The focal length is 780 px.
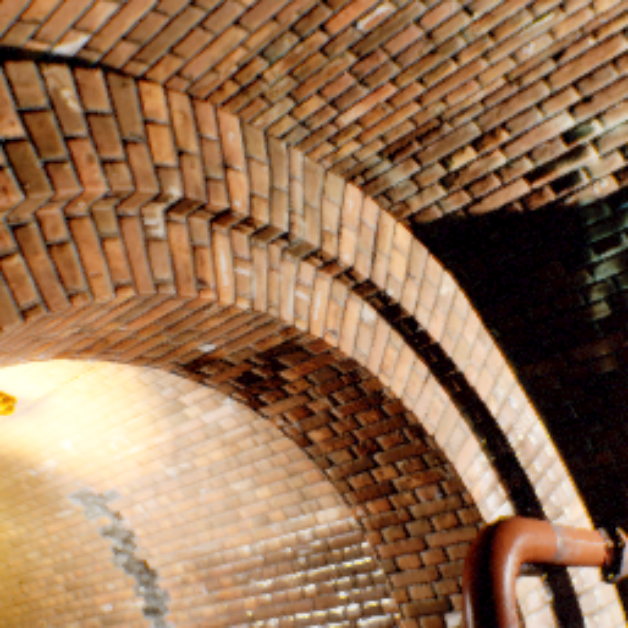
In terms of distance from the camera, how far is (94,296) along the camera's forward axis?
7.87 ft

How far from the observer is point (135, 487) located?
5795mm

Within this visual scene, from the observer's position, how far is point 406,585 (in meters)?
3.86

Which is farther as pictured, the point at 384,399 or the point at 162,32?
the point at 384,399

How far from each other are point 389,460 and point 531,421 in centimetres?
77

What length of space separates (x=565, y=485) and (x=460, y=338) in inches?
38.9

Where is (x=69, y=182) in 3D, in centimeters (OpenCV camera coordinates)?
(-69, -37, 230)

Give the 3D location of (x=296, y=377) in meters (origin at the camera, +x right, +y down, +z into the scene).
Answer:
(-0.07, 0.29, 3.41)

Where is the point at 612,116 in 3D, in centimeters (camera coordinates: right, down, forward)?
(117, -76, 306)

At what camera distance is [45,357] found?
2.95 m

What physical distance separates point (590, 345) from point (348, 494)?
55.1 inches

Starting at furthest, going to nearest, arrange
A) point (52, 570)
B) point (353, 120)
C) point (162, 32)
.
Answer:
point (52, 570)
point (353, 120)
point (162, 32)

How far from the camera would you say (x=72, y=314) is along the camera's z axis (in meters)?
2.45

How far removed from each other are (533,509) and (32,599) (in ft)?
17.8

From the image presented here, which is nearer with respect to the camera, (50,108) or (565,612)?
(50,108)

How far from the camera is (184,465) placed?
5416 mm

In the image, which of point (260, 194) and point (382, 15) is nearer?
point (382, 15)

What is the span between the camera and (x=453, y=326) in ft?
11.8

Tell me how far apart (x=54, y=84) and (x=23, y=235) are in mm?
461

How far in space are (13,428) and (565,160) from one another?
4274 millimetres

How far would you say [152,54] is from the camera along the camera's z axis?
270cm

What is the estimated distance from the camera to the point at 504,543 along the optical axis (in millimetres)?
3169

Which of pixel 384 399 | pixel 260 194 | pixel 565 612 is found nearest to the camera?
pixel 260 194
